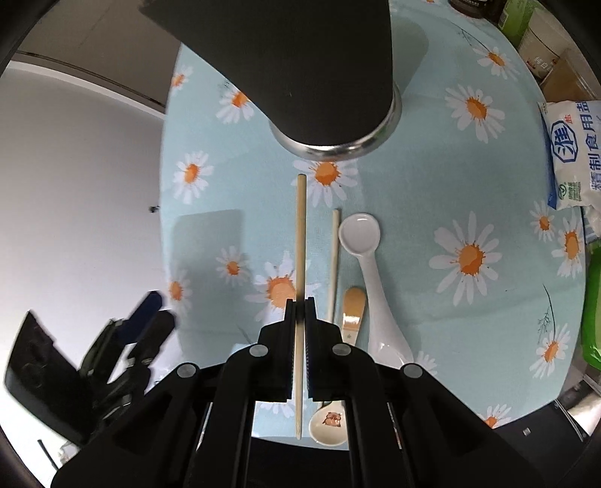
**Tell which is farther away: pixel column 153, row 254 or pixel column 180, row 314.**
Pixel column 153, row 254 sits farther back.

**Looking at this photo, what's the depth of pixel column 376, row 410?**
Roughly 4.9 centimeters from the viewpoint.

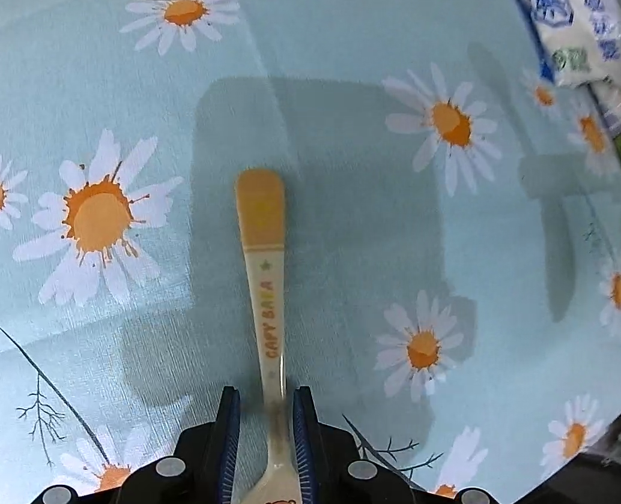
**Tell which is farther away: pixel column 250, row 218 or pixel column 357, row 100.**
Pixel column 357, row 100 sits farther back.

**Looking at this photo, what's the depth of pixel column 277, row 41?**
Roughly 14.6 centimeters from the viewpoint.

